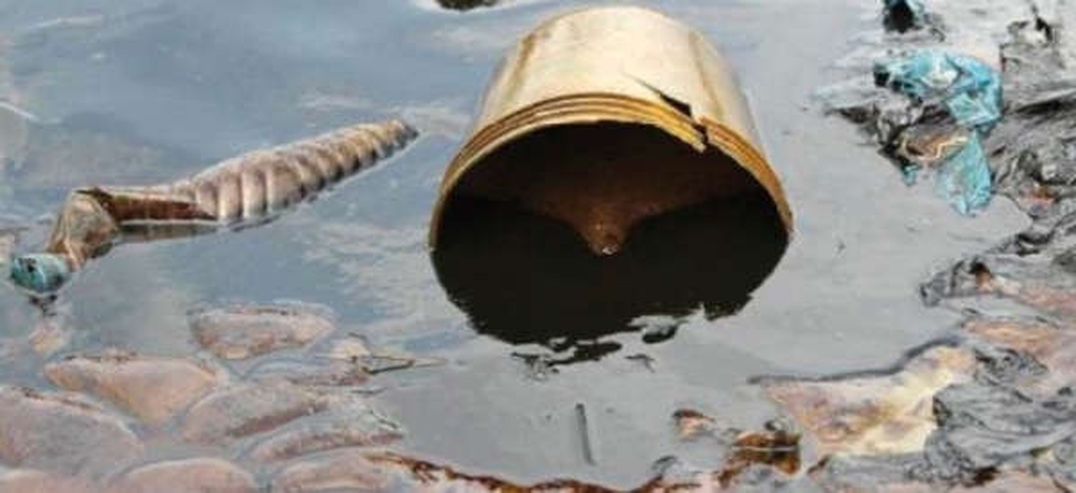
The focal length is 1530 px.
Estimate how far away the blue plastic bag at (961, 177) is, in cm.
500.0
